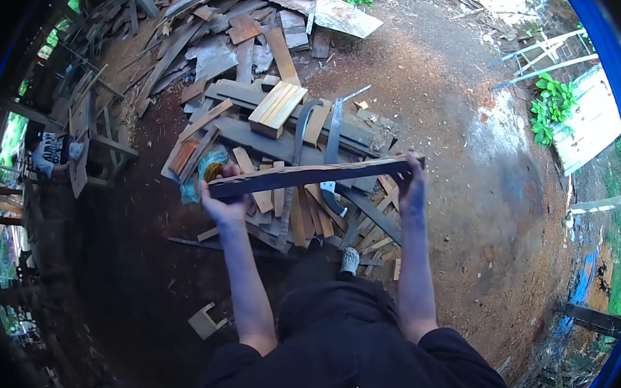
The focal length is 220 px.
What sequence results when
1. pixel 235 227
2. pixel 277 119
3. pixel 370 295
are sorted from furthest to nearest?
pixel 277 119 > pixel 370 295 > pixel 235 227

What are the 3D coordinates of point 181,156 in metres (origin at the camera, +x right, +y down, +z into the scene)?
(-0.652, -0.196, 0.982)

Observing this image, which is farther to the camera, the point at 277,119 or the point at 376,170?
the point at 277,119

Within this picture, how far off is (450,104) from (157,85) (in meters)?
3.039

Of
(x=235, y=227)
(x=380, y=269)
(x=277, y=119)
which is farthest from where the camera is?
(x=380, y=269)

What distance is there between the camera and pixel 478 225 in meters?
1.520

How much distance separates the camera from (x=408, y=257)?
422mm

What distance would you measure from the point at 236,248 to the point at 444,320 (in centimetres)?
188.7

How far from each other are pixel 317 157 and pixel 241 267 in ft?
1.976

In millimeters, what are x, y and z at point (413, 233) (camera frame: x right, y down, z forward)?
(217, 83, 429)

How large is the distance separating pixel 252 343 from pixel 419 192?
18.24 inches

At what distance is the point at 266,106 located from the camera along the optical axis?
909 millimetres

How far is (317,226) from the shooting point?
0.903 metres

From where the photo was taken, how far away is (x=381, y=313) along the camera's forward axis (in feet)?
1.547

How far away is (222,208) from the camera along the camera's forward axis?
44.6 centimetres

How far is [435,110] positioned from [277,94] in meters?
1.463

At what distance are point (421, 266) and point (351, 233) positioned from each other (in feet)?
1.734

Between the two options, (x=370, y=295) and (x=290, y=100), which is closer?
(x=370, y=295)

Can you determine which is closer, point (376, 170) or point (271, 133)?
point (376, 170)

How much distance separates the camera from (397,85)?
1676mm

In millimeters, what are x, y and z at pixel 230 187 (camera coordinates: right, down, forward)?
(-168, -15, 448)

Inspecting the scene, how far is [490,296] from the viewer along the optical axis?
1.394 metres

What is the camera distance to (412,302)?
382 millimetres
